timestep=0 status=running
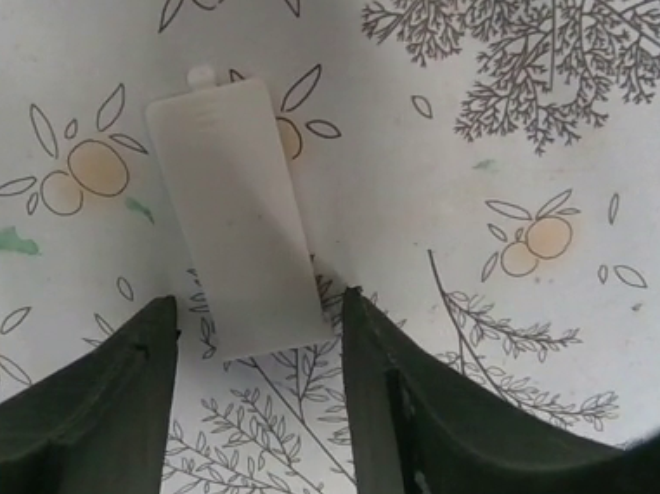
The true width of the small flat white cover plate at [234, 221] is three centimetres.
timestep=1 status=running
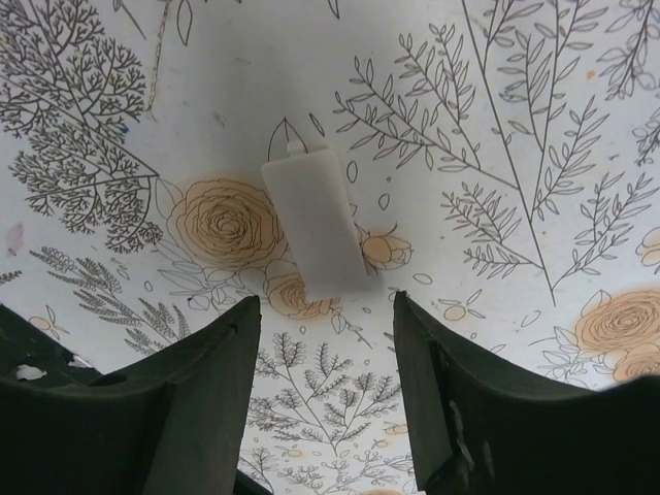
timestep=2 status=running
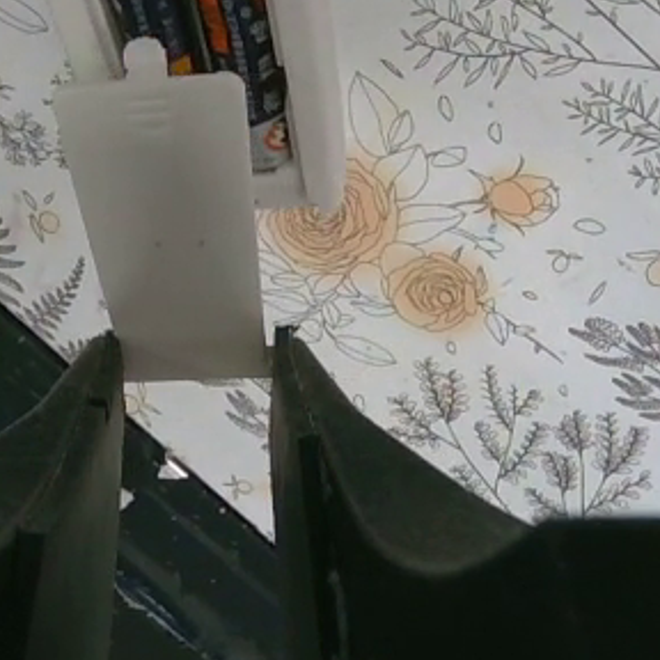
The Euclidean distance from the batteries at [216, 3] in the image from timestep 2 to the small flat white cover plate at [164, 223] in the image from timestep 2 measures three centimetres.
